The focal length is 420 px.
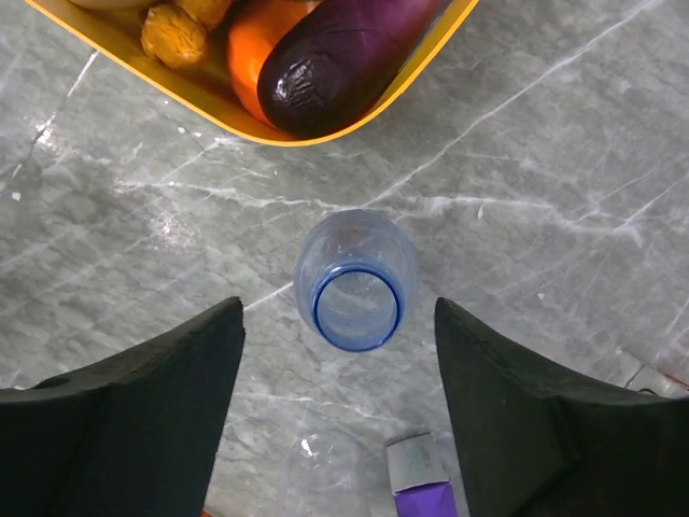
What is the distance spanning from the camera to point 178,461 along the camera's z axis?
9.7cm

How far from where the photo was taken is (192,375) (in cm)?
10.4

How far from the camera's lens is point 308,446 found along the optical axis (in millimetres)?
323

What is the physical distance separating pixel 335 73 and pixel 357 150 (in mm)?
113

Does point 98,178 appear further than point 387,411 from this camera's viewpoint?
No

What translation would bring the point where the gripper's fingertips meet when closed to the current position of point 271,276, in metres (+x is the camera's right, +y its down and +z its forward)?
(-0.051, -0.004, 0.147)

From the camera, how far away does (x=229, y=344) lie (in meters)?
0.135

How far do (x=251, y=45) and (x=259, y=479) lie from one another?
0.304 metres

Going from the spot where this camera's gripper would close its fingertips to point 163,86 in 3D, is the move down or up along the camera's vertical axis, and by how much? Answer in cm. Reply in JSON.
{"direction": "up", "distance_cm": 8.3}

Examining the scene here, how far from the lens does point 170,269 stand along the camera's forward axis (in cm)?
29.4

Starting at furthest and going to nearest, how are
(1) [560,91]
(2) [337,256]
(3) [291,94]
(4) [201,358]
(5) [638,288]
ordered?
(5) [638,288]
(1) [560,91]
(3) [291,94]
(2) [337,256]
(4) [201,358]

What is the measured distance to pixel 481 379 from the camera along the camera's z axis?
0.312ft

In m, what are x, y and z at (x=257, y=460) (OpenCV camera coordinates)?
(-0.073, 0.158, 0.325)

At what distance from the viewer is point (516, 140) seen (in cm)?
28.2

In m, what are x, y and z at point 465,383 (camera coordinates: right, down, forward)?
(0.029, 0.033, 0.109)

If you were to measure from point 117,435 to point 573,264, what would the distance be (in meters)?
0.303

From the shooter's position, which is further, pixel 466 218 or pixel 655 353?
pixel 655 353

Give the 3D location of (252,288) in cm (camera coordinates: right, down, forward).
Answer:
(-7.0, 2.2, 29.8)

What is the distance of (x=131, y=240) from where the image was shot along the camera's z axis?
28.9 centimetres

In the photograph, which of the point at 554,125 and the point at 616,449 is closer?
the point at 616,449

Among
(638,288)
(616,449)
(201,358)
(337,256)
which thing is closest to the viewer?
(616,449)

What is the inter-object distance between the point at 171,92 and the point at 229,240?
14.1 cm

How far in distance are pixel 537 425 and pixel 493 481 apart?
30 mm

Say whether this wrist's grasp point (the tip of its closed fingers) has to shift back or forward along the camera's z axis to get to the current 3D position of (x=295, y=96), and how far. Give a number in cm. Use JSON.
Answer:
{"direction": "forward", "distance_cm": 2.1}

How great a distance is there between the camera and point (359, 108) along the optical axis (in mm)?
177

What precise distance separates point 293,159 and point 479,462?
0.741 feet

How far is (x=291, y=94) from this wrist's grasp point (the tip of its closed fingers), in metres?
0.089
